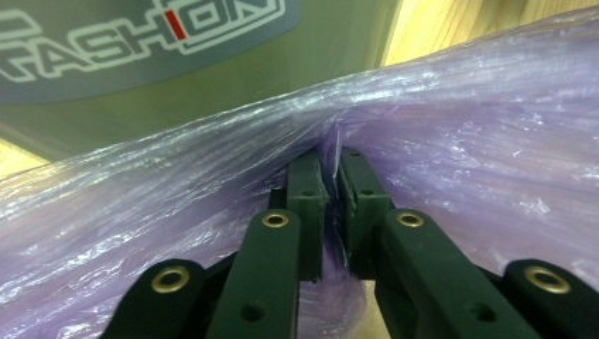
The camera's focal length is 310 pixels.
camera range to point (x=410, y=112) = 108 millimetres
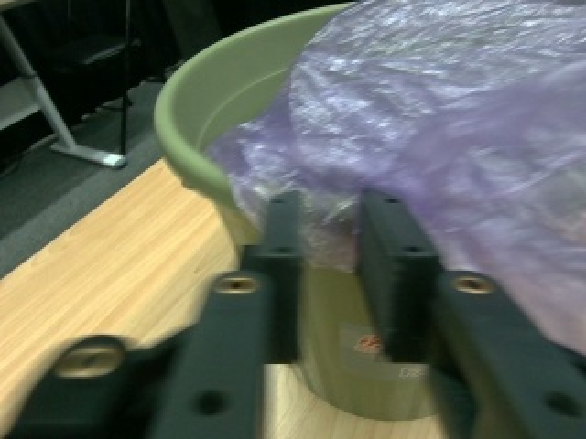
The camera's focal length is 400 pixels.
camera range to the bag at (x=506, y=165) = 109 millimetres
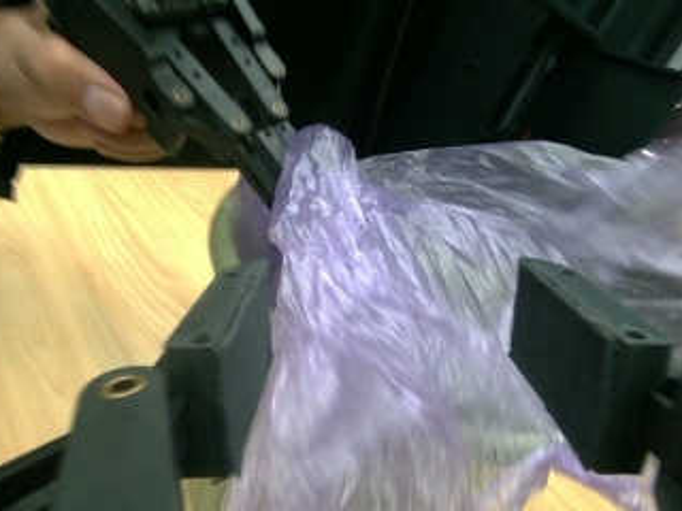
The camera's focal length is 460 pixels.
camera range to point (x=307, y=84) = 1566 millimetres
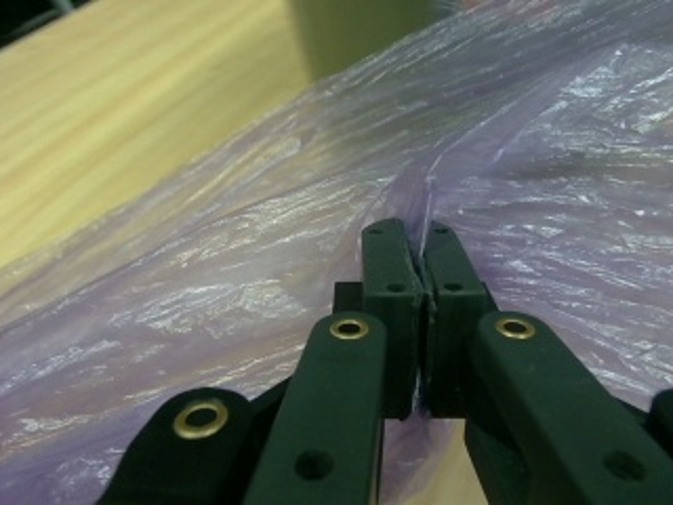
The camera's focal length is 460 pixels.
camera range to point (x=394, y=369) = 86 millimetres
